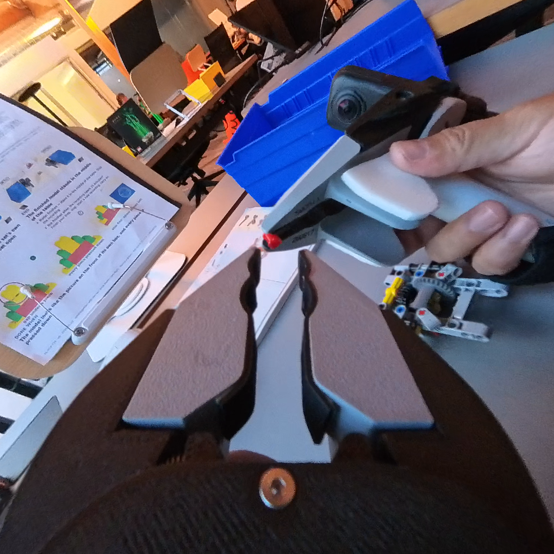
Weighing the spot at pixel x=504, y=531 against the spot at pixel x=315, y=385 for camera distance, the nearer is the spot at pixel x=504, y=531.
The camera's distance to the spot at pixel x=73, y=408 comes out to 6.6 cm.
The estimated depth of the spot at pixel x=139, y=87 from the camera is 164.1 cm.
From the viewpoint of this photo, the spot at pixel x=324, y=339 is 8.4 cm away.
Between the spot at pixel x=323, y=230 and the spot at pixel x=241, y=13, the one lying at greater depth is the spot at pixel x=241, y=13.
